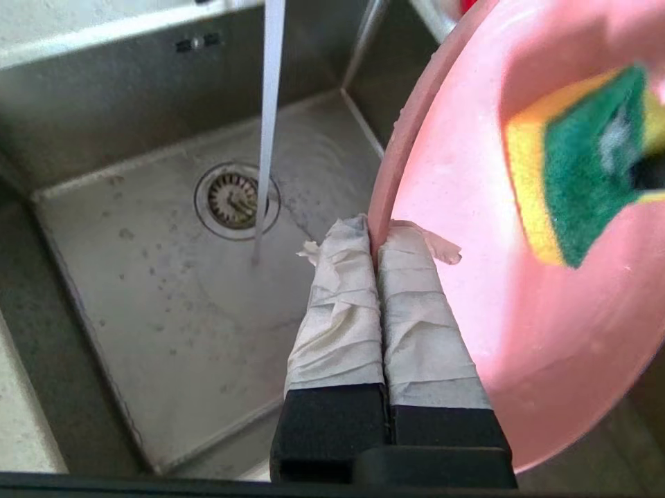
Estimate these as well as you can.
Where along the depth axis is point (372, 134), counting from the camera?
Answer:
71.2 cm
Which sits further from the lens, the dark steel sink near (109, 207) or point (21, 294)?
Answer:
the dark steel sink near (109, 207)
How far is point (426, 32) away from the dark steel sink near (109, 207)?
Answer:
45.7 cm
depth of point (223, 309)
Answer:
57.3 cm
